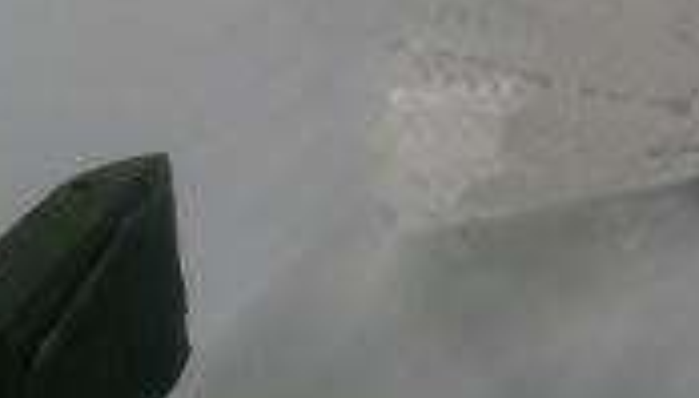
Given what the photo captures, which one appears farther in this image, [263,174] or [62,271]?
[263,174]

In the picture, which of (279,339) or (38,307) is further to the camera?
(279,339)

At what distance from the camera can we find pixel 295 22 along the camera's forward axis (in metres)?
0.17

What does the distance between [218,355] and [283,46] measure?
60 millimetres

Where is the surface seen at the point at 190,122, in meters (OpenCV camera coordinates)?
(-0.027, -0.013, 0.153)

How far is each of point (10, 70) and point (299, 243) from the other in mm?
60

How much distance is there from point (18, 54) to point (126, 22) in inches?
0.77

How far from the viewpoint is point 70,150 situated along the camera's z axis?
148 mm

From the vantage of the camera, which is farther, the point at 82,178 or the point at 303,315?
the point at 303,315

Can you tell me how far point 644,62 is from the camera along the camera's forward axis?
0.400ft

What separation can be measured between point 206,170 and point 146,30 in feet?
0.11

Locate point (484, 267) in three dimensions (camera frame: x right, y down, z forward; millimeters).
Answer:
(22, 11, 143)

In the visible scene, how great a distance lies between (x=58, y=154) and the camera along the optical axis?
14.8cm

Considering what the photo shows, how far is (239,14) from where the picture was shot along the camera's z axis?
0.17 metres

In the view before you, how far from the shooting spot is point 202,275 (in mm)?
139

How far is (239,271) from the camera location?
0.14 metres

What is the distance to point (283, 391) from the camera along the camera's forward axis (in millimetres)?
130
